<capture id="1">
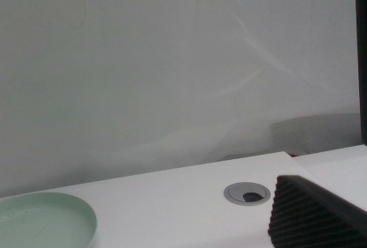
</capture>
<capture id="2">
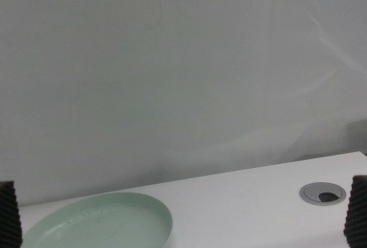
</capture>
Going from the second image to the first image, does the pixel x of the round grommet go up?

no

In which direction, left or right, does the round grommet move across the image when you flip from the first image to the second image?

right

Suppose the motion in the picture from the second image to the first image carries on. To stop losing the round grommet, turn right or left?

left

